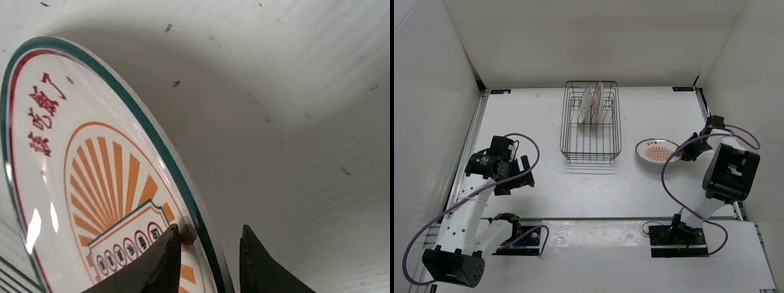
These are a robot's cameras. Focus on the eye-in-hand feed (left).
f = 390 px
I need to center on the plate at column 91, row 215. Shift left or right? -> left
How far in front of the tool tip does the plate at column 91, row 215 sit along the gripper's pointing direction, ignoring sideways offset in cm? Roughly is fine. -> 4
